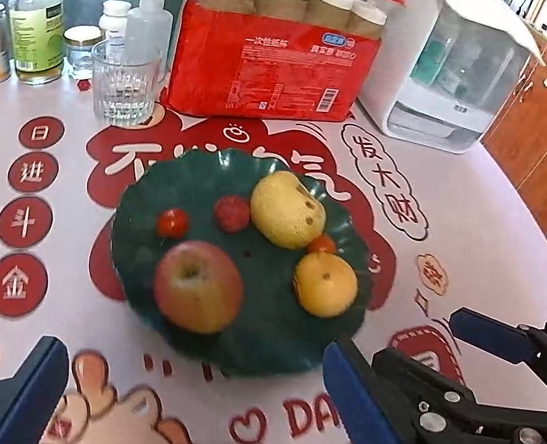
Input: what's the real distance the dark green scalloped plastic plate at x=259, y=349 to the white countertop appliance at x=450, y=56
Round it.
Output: approximately 52 cm
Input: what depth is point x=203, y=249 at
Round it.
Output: approximately 27 cm
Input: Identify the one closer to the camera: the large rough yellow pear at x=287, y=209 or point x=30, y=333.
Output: point x=30, y=333
